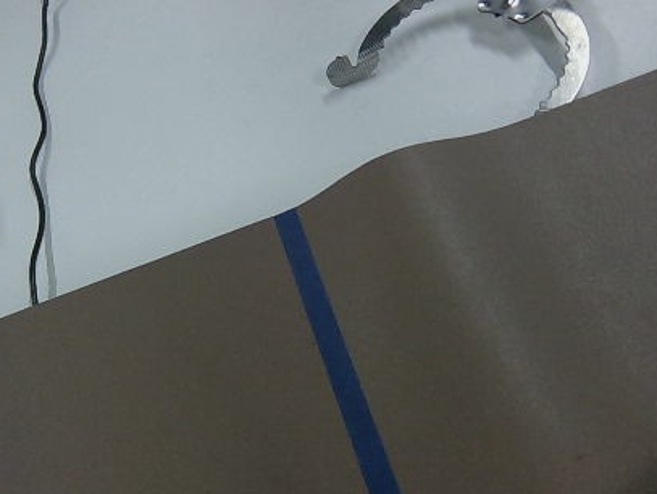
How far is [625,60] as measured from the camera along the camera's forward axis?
0.463m

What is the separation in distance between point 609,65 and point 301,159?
18.9 centimetres

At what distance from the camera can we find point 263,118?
0.493 m

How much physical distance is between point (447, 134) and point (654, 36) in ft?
0.444

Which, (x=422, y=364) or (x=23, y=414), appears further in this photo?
(x=23, y=414)

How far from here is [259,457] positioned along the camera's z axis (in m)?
0.265

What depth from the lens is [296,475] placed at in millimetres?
260

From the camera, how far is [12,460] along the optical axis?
28.3 centimetres

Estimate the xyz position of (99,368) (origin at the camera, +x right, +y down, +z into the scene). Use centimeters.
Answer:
(-9.3, 4.9, 29.7)

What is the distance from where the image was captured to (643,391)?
0.833 feet

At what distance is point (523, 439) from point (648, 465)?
3.8cm

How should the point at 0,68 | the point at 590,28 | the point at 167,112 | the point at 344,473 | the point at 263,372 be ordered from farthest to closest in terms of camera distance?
the point at 0,68, the point at 167,112, the point at 590,28, the point at 263,372, the point at 344,473

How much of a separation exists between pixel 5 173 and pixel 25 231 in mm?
58

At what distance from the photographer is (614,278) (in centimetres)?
27.7

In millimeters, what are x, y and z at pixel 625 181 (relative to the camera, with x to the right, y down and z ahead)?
(112, -24, 297)

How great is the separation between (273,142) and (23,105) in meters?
0.204

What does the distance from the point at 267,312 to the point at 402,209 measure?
0.068m

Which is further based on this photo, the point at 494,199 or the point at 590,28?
the point at 590,28

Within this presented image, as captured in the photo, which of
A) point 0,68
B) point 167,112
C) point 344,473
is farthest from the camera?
point 0,68

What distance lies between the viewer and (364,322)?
285 mm

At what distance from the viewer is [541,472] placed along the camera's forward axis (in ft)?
0.805

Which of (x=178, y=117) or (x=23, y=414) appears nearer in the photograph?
(x=23, y=414)

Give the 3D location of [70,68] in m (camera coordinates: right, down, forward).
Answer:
(-0.193, -0.134, 0.556)
